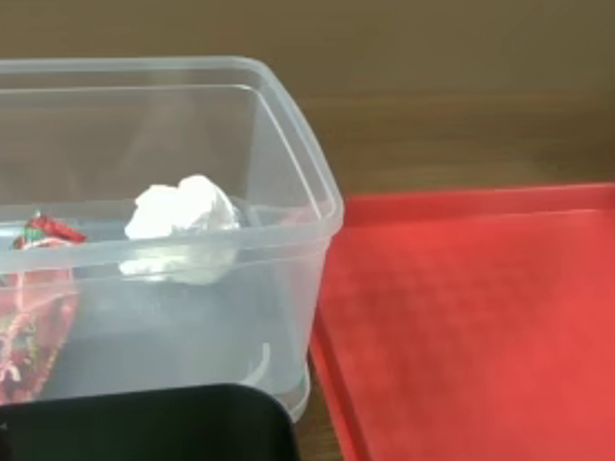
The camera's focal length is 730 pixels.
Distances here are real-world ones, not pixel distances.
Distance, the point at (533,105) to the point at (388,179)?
Around 220 millimetres, point to point.
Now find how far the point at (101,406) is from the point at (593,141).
Looks like 480 millimetres.
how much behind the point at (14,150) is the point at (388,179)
My estimate is 110 millimetres.
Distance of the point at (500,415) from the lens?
335 millimetres, roughly.
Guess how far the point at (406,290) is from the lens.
407 millimetres, roughly.
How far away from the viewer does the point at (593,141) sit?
602 millimetres.
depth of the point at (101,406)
Its depth is about 274 millimetres.
